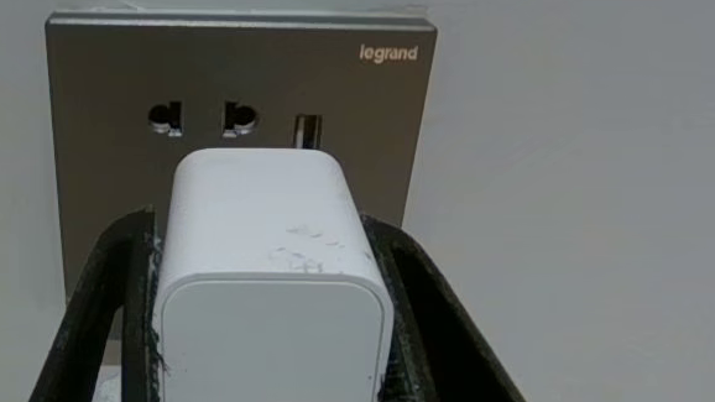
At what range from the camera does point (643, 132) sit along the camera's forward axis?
20.7 centimetres

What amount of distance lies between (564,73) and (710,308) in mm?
83

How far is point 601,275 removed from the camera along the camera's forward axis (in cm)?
22.1

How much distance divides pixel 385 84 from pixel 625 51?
0.186 feet

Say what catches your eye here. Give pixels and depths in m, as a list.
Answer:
- wall socket [113, 152]: 0.172 m

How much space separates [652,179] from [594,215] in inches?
0.60

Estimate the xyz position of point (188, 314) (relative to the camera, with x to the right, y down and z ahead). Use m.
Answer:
(-0.018, 0.012, 0.085)

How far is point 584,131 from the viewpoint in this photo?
0.665ft

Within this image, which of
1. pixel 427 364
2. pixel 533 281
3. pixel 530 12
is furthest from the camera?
pixel 533 281

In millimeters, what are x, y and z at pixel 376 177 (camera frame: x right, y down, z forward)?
(3, -5, 187)

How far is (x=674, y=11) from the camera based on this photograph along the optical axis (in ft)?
0.644

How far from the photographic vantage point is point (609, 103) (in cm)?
20.1

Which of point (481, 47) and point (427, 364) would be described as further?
point (481, 47)

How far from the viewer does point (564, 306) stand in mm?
222

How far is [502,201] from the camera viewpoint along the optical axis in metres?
0.205

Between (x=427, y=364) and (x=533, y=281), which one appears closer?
(x=427, y=364)

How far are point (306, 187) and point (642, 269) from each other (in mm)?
146

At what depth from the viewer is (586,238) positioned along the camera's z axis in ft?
0.706
